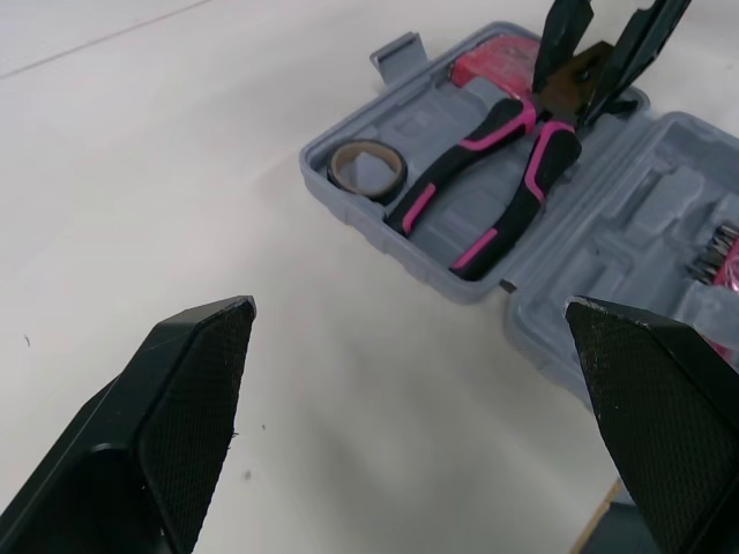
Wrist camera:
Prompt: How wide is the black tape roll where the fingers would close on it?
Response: Approximately 42 mm.

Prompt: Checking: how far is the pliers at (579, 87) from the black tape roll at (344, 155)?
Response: Approximately 127 mm.

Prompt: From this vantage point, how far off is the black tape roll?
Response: Approximately 246 mm.

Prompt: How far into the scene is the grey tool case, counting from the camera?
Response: Approximately 243 mm.

